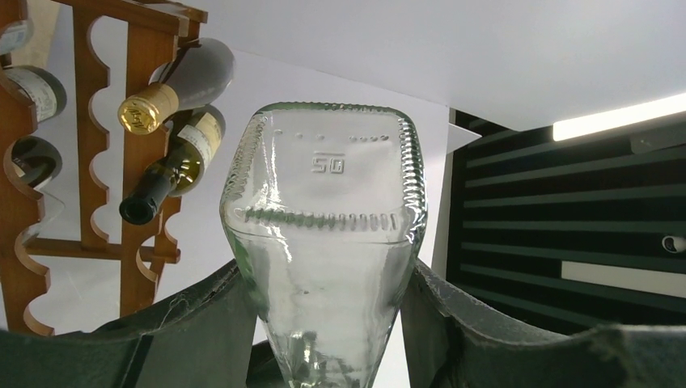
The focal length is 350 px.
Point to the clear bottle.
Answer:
[323, 202]

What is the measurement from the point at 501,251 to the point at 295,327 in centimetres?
231.4

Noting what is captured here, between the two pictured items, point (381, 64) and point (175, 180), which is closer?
point (175, 180)

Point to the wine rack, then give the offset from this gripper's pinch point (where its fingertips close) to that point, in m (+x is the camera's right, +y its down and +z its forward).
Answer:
[87, 162], offset (-0.388, -0.079, 0.374)

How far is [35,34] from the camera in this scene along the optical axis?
1.899ft

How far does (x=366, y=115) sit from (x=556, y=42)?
2.285ft

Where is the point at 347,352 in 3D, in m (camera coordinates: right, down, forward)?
(0.000, 0.054, 0.121)

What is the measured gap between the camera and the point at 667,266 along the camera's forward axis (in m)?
1.398

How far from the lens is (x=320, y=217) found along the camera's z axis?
84 millimetres

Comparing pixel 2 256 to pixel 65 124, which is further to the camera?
pixel 65 124

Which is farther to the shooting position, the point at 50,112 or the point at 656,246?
the point at 656,246

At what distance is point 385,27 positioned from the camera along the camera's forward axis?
64.6cm

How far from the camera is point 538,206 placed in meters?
1.979

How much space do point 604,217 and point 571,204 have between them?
0.583 feet

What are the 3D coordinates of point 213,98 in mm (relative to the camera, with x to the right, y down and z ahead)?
(-163, -120, 419)

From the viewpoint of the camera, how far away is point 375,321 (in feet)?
0.357

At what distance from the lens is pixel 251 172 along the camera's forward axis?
88mm

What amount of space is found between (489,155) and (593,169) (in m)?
0.726

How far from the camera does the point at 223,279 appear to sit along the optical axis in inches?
4.11
